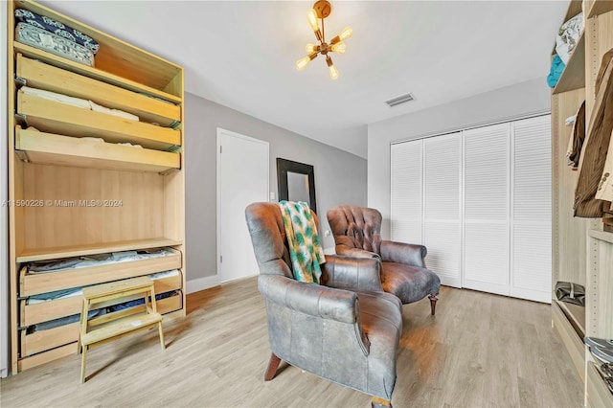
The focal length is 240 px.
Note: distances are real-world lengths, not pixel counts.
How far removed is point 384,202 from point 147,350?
3.04 m

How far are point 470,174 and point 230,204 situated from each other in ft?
9.77

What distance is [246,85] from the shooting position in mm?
2514

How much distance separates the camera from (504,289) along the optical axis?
254 centimetres

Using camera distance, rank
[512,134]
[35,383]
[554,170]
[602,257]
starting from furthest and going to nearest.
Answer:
[512,134]
[554,170]
[35,383]
[602,257]

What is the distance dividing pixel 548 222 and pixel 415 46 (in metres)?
2.15

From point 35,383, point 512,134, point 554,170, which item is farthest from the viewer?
point 512,134

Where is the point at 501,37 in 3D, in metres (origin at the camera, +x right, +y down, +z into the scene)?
(1.49, -1.27, 1.80)

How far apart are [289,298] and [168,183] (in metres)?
1.89

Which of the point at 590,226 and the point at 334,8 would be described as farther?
the point at 334,8

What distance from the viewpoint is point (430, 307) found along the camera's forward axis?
228cm

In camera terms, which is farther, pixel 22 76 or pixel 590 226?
pixel 22 76

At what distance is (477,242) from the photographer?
2715mm

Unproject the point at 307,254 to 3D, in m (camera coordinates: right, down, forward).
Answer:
(0.01, 0.34, 1.58)

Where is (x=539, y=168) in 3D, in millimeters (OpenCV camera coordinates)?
(2345, -361, 2363)

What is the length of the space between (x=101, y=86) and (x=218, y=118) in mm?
1364

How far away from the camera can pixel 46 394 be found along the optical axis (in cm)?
124

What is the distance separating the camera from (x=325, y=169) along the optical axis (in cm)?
476

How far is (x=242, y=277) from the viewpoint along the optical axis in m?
3.25

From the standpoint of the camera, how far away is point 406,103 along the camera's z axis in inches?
115

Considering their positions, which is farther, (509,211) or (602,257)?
(509,211)

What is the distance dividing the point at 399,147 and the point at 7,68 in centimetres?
359

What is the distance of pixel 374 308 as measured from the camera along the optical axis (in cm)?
128
